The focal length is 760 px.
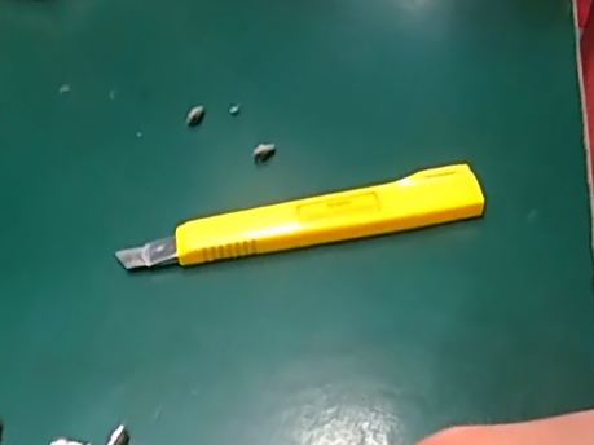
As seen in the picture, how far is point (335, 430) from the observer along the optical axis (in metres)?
0.237

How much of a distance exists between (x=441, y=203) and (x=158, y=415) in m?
0.127

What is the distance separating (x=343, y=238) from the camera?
28.1 cm

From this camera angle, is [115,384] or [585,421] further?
[115,384]

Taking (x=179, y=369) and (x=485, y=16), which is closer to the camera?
(x=179, y=369)

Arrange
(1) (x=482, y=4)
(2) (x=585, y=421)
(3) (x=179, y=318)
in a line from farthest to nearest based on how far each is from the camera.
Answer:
1. (1) (x=482, y=4)
2. (3) (x=179, y=318)
3. (2) (x=585, y=421)

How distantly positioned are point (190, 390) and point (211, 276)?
0.045 meters

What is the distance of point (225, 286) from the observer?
273 millimetres

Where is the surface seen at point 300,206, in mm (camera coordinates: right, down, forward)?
(1, -6, 282)

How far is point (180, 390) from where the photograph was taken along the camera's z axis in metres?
0.250

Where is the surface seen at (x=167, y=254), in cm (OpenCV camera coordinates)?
(-4.7, 1.2, 28.0)

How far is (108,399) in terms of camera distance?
0.828 ft

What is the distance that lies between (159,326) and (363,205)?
0.085m

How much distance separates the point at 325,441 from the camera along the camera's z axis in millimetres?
235

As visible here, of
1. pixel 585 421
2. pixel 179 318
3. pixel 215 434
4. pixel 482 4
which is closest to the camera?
pixel 585 421

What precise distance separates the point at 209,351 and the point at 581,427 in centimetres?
12.4

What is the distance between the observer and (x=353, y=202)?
28.3 centimetres

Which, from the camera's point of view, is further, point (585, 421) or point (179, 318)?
point (179, 318)

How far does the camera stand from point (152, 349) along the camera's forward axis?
0.859ft

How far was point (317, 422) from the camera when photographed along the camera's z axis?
0.240 metres

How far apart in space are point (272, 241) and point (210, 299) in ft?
0.101

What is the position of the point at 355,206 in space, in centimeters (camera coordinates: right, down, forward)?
(2.1, -0.6, 28.2)
